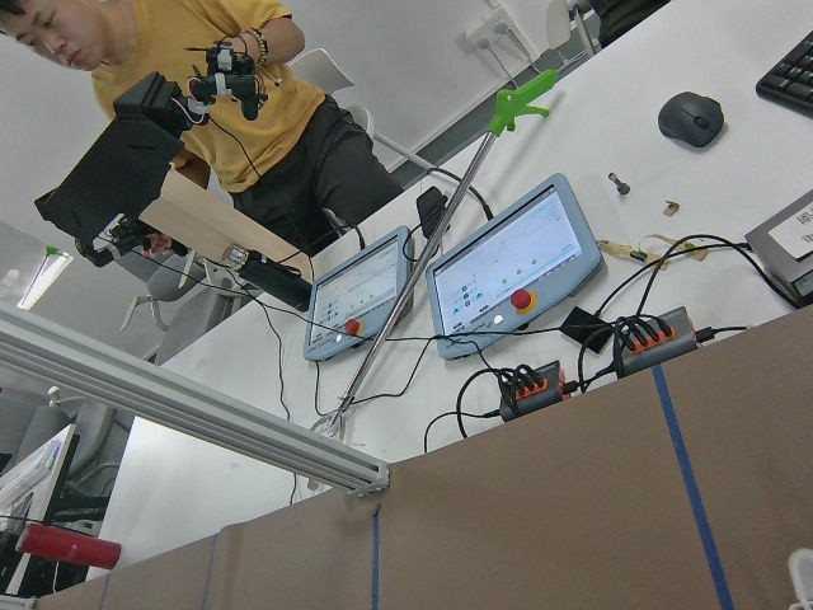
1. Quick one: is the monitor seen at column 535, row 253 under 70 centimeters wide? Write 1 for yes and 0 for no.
1
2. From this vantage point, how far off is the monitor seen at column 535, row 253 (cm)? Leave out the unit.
89.8
